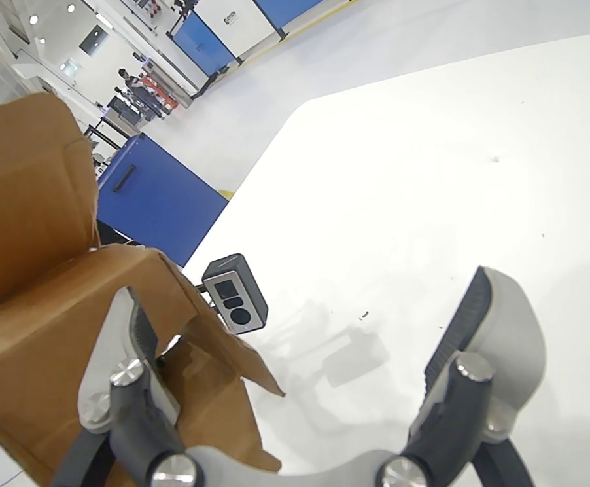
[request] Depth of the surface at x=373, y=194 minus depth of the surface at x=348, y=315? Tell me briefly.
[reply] In this image, the surface at x=373, y=194 is behind the surface at x=348, y=315 by roughly 9 cm.
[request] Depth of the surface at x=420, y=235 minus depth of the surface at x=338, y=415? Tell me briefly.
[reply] In this image, the surface at x=420, y=235 is behind the surface at x=338, y=415 by roughly 6 cm.
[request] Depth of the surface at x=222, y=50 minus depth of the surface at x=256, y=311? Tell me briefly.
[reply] In this image, the surface at x=222, y=50 is behind the surface at x=256, y=311 by roughly 496 cm.
